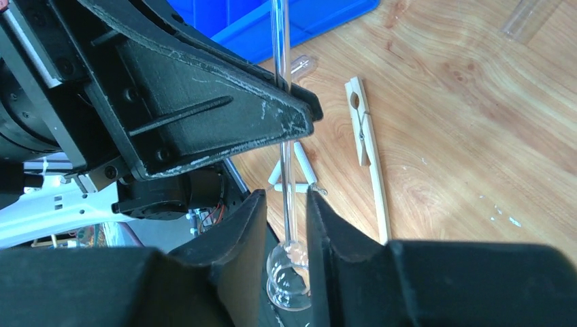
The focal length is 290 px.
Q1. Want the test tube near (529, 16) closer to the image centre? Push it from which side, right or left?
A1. right

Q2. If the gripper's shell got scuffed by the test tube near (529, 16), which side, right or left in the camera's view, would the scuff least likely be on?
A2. left

